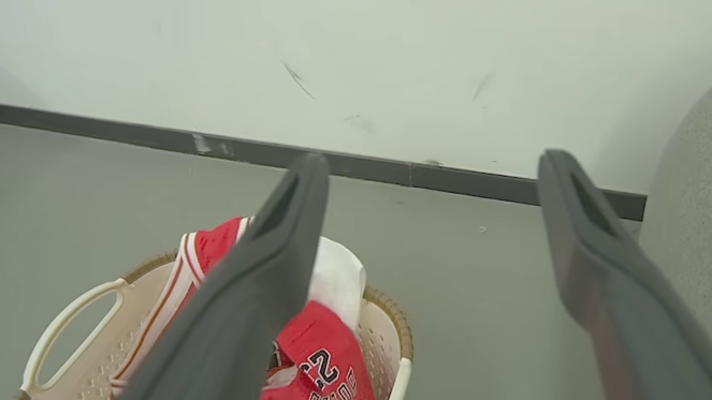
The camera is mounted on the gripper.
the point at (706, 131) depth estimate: 0.377 meters
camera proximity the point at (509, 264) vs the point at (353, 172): the point at (509, 264)
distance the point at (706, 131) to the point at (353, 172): 0.499 meters
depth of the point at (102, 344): 0.506 meters
